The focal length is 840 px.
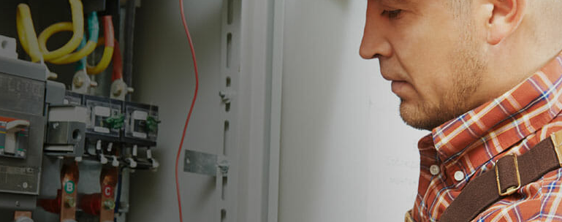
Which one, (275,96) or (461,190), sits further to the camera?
(275,96)

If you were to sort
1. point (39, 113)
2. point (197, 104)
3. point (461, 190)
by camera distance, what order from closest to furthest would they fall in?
point (461, 190)
point (39, 113)
point (197, 104)

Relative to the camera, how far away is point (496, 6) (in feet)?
3.42

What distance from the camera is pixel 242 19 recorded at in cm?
148

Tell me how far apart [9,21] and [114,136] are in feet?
1.55

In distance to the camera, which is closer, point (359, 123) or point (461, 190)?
point (461, 190)

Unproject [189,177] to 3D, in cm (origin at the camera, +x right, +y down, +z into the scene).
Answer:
(-18, 13, 161)

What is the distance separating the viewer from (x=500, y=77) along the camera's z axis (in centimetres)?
105

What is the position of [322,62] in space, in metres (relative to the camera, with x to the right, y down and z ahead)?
(0.08, -0.09, 1.58)

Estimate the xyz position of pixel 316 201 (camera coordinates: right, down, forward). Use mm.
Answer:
(65, 166, 1538)

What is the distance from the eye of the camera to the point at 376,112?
1687 millimetres

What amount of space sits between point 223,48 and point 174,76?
160mm

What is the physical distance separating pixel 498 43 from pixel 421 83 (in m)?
0.11

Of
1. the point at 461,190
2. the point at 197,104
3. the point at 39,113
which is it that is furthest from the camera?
the point at 197,104

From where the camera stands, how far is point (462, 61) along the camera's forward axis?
3.47 ft

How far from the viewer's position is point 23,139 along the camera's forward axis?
4.34 feet

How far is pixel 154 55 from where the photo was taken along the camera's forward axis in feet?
5.60

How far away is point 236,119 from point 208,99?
134 millimetres

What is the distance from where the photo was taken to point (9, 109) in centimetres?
130

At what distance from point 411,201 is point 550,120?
751 millimetres

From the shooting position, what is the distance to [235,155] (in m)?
1.47

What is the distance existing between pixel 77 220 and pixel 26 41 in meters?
0.37
